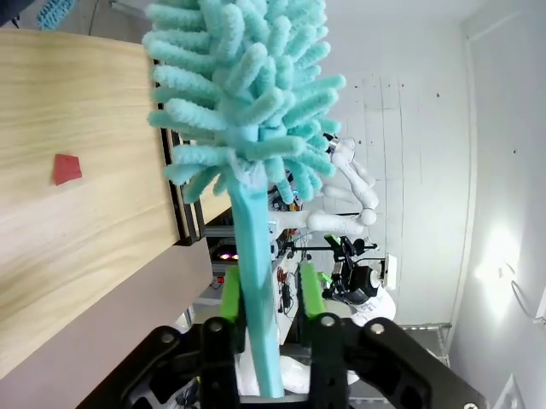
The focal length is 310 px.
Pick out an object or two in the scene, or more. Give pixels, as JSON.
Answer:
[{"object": "teal duster", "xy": [248, 95]}]

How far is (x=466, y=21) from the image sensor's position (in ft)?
7.896

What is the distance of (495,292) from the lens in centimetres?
246.6

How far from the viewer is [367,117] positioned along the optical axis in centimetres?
309.9

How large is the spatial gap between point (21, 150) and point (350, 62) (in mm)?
3337

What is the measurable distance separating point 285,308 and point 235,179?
7.246 feet

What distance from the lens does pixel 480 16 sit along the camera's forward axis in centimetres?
214.2

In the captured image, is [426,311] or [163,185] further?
[426,311]

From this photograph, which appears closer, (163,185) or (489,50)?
(163,185)

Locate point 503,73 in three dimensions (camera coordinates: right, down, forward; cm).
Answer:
(209.4, -123.2, 205.9)

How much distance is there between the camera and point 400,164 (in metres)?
3.158

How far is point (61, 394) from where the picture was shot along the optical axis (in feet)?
1.378

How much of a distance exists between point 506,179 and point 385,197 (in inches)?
54.09

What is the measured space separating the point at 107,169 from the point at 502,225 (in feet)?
10.438

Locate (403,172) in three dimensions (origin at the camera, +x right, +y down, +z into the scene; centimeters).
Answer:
(142.7, -39.9, 317.1)

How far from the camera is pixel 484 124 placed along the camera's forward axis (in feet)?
8.588

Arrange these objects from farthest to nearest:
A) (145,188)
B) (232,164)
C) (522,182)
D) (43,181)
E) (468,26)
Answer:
1. (468,26)
2. (522,182)
3. (145,188)
4. (43,181)
5. (232,164)

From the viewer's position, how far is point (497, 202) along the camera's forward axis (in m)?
2.474
